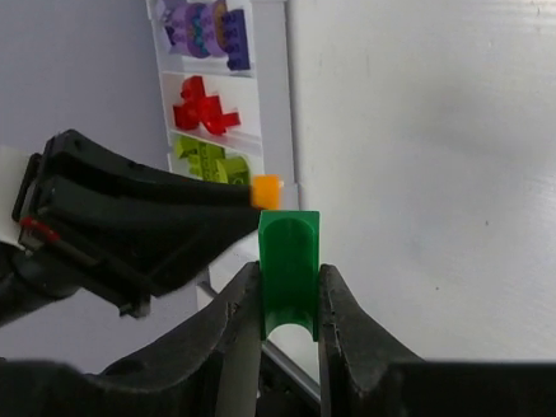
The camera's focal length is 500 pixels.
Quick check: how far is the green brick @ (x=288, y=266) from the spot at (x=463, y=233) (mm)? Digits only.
264

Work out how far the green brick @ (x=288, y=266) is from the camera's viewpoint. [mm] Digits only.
135

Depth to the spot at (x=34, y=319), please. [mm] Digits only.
750

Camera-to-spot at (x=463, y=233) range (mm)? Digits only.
362

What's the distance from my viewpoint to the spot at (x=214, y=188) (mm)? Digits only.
304

